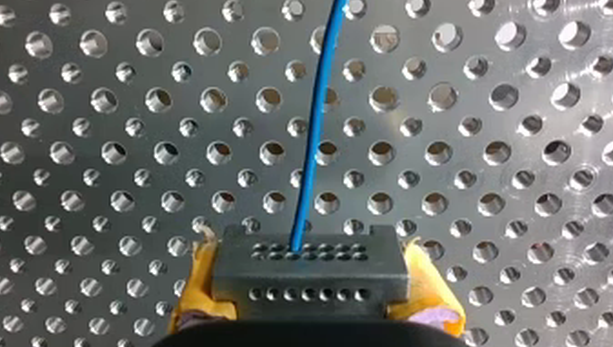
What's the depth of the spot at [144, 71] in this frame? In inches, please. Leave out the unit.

7.6

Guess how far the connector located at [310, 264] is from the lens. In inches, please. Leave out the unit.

4.9

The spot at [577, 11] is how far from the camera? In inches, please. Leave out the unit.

7.0

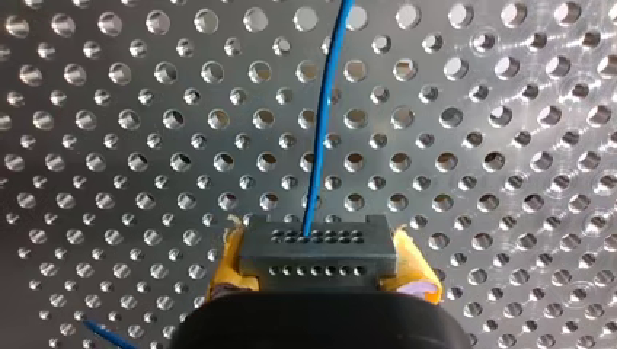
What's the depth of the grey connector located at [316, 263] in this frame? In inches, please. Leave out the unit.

4.9

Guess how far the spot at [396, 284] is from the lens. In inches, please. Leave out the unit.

4.8

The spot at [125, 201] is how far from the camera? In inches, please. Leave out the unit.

8.4

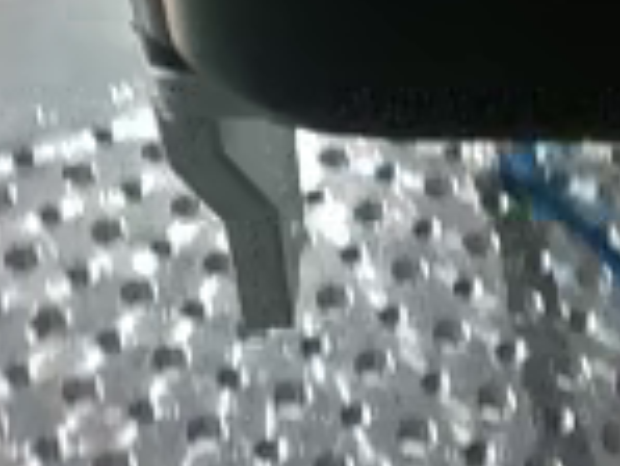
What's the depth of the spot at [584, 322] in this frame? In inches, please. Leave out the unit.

11.5

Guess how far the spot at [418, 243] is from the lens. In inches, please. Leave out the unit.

12.1

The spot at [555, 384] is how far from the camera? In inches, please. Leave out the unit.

11.1

